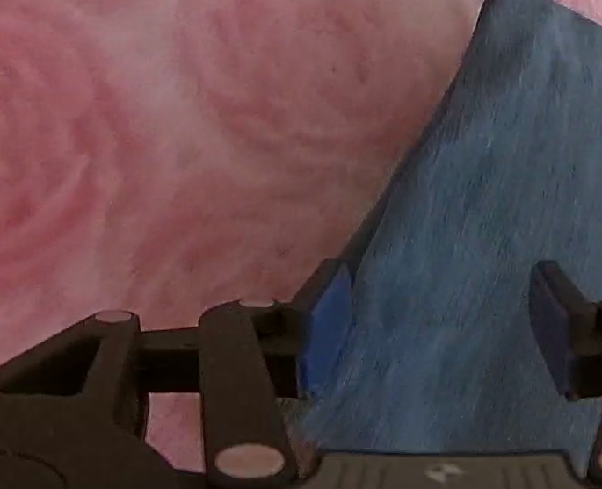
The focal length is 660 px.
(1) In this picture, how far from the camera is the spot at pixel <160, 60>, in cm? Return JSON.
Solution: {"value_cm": 25.6}
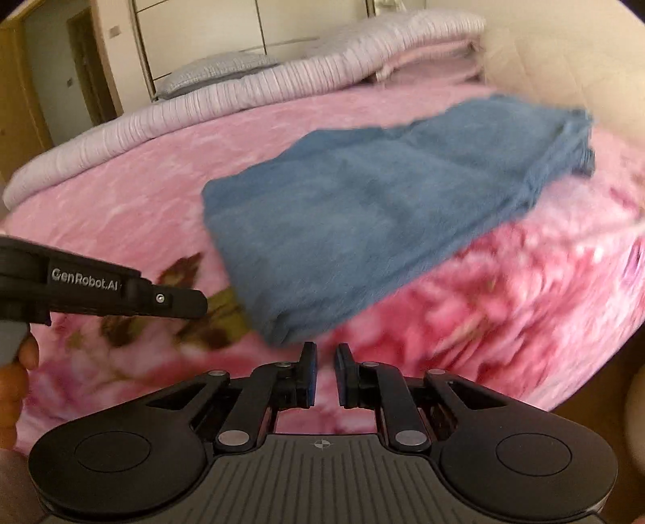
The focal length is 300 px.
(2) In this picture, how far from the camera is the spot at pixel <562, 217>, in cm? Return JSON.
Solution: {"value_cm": 19.7}
